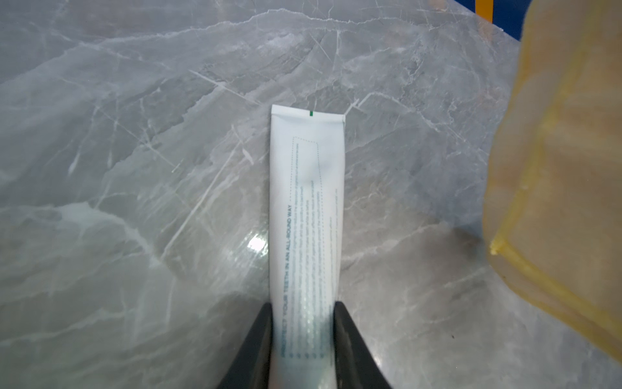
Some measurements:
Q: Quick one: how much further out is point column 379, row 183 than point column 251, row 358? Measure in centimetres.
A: 7.5
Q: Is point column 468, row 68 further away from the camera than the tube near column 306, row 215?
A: Yes.
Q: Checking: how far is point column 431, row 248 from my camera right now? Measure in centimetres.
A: 12.8
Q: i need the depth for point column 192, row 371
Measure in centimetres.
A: 8.7
